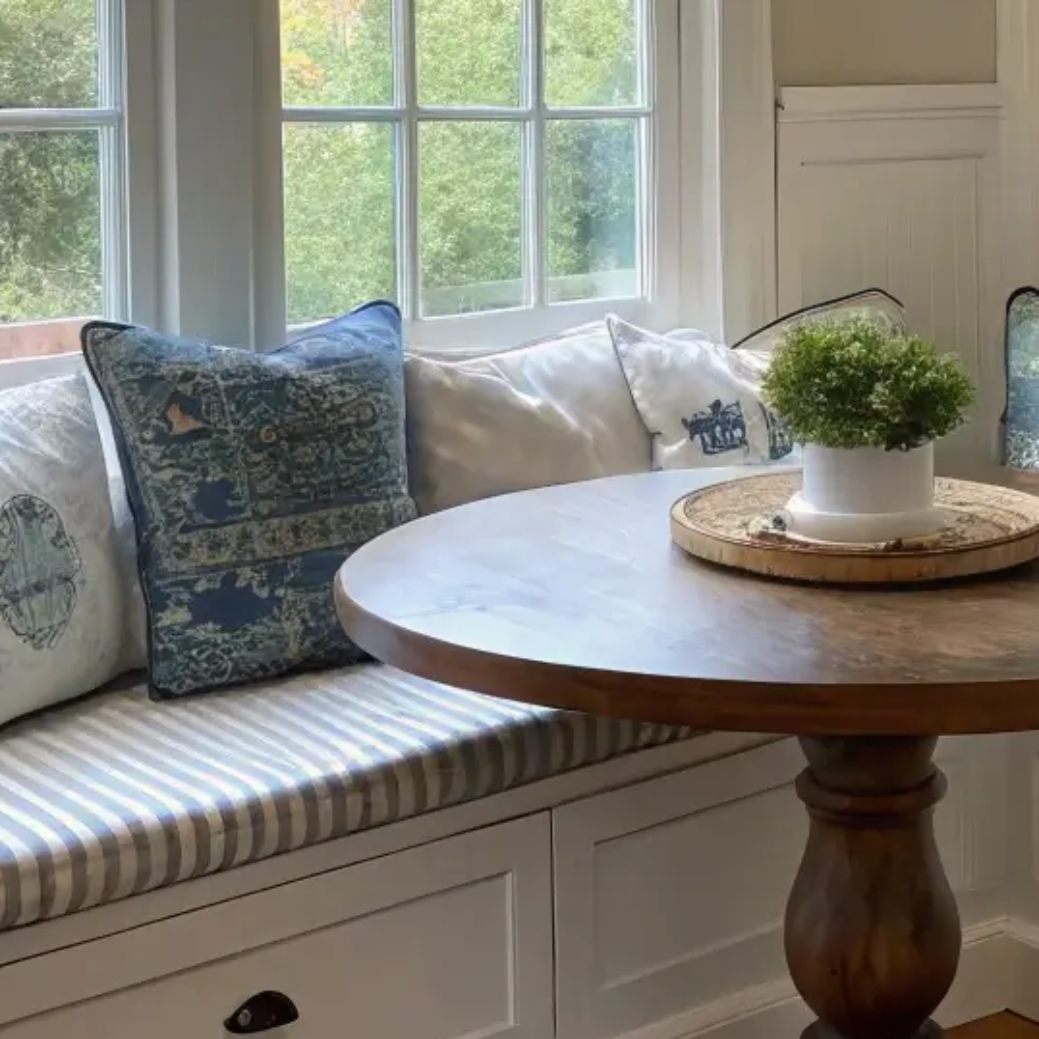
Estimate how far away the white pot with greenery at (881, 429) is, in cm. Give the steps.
Opposite edges: (856, 314), (856, 545)
Real size ≈ 22.6 cm
Size in pixels = 545 − 314 = 231 px
Focal length ≈ 2260 px
Distance from the camera = focal length × real size ÷ size in pixels = 2260 × 22.6 ÷ 231 = 221.1 cm
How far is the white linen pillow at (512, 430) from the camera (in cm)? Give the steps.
Opposite edges: (406, 435), (630, 392)
Real size ≈ 29.7 cm
Size in pixels = √((630 − 406)² + (435 − 392)²) = 228 px
Distance from the camera = focal length × real size ÷ size in pixels = 2260 × 29.7 ÷ 228 = 294.4 cm
